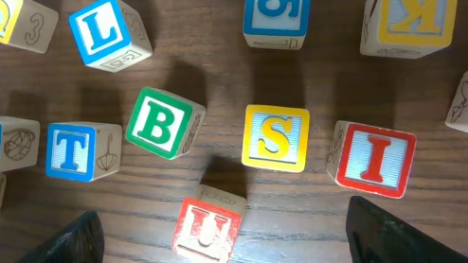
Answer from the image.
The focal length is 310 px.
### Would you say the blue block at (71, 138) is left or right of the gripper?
left

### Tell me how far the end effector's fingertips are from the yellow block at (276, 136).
0.065 metres

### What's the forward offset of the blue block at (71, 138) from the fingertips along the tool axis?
0.076 metres

